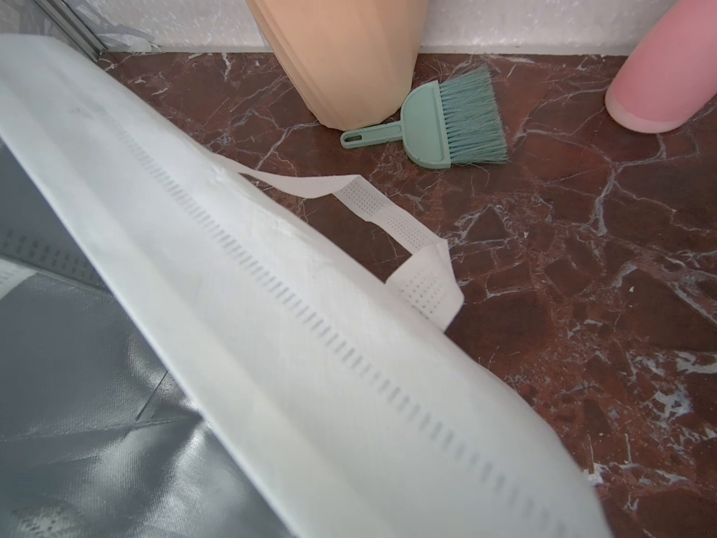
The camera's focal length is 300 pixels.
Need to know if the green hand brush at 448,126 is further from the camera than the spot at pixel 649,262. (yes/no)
Yes.
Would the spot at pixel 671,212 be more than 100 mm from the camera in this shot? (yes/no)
Yes.
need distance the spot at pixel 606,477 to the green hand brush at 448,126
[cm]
36.1
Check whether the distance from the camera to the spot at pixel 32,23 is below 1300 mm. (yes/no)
Yes.
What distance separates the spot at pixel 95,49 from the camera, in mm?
590
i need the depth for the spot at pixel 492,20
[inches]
16.2
